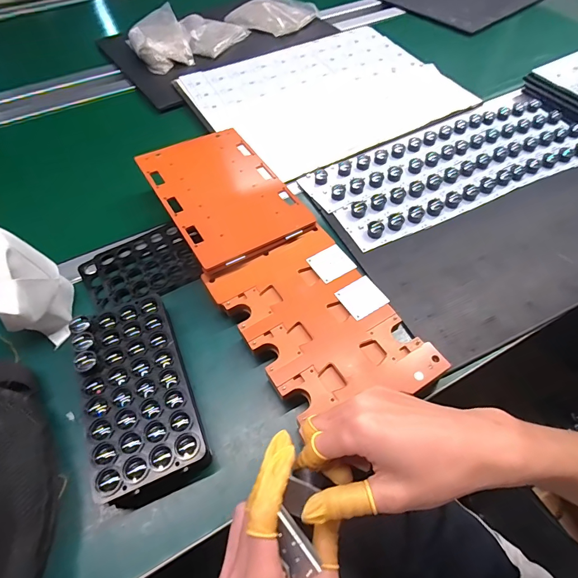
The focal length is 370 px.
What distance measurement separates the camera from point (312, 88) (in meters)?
0.718

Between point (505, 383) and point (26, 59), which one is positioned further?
point (26, 59)

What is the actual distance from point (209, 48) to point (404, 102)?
436 mm

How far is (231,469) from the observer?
1.194 feet

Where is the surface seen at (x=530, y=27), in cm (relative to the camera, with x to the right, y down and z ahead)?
(70.0, -75.8, 108.0)

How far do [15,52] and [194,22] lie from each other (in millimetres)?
1499

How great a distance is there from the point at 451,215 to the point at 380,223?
0.361 feet

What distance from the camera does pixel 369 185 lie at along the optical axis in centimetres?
57.0

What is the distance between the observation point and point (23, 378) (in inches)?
15.78

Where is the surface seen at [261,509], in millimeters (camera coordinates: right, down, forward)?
(-18, 141, 239)

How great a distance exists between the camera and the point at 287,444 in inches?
10.92

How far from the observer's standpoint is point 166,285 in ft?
1.589

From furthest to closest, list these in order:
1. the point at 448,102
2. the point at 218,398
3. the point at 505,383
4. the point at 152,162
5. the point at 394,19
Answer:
the point at 394,19 → the point at 505,383 → the point at 448,102 → the point at 152,162 → the point at 218,398

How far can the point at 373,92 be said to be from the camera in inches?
27.89

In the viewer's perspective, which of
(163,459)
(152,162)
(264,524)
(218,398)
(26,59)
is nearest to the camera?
(264,524)

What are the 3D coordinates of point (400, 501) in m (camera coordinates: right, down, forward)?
(0.070, 0.134, 0.235)

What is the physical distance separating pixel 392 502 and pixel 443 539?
10.91 inches

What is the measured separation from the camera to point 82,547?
1.086ft

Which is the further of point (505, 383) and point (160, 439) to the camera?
point (505, 383)

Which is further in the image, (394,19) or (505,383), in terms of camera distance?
(394,19)

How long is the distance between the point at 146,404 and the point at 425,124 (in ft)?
2.090

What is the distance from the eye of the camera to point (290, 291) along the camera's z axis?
1.447 feet

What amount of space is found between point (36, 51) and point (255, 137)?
1821mm
